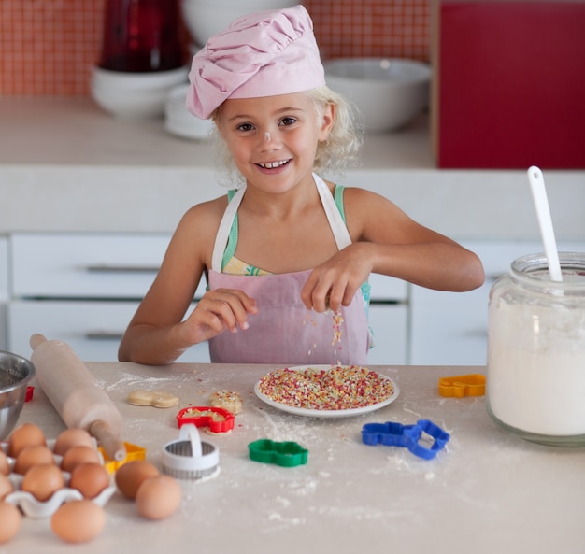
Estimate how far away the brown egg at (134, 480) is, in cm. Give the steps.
Edge pixels: (152, 464), (122, 494)
Real span across the view ~ 4.6 cm
Apparent span = sqrt((152 - 122)**2 + (494 - 464)**2) = 42 px
Focal length ~ 1470 px
Distance = focal length * real span / apparent span = 1470 * 4.6 / 42 = 161.0 cm
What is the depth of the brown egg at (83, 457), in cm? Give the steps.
Edge pixels: (60, 466), (99, 455)
Real span across the view ~ 4.4 cm
Apparent span = sqrt((99 - 60)**2 + (466 - 455)**2) = 41 px
Distance = focal length * real span / apparent span = 1470 * 4.4 / 41 = 157.8 cm
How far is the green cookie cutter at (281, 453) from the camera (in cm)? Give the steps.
Edge pixels: (248, 450), (307, 456)
Real span across the view ~ 6.9 cm
Apparent span = sqrt((307 - 248)**2 + (456 - 450)**2) = 59 px
Distance = focal length * real span / apparent span = 1470 * 6.9 / 59 = 171.9 cm
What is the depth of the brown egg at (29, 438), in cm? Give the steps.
Edge pixels: (8, 453), (45, 438)
Real span across the view ~ 4.5 cm
Apparent span = sqrt((45 - 8)**2 + (453 - 438)**2) = 40 px
Distance = focal length * real span / apparent span = 1470 * 4.5 / 40 = 165.4 cm
